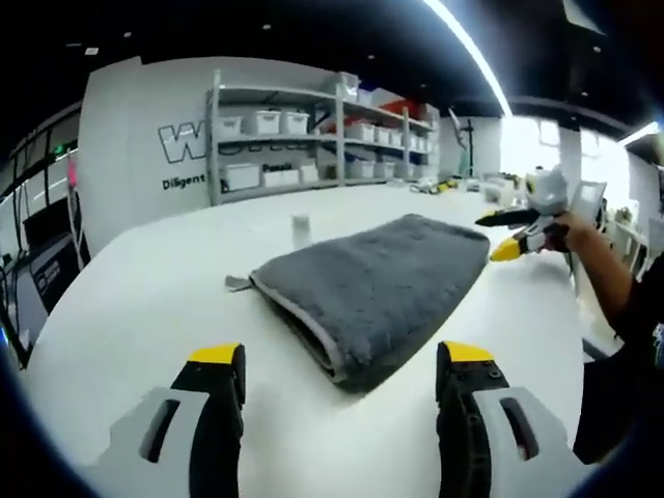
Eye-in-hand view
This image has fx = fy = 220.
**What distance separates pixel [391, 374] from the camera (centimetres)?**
13.3 centimetres.

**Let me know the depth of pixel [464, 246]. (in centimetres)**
28.0 centimetres.

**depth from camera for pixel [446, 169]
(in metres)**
5.168 metres.

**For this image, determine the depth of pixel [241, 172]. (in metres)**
2.079 metres.

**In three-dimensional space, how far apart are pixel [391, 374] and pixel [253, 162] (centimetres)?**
283.2 centimetres.

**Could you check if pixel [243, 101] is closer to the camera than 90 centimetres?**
No.

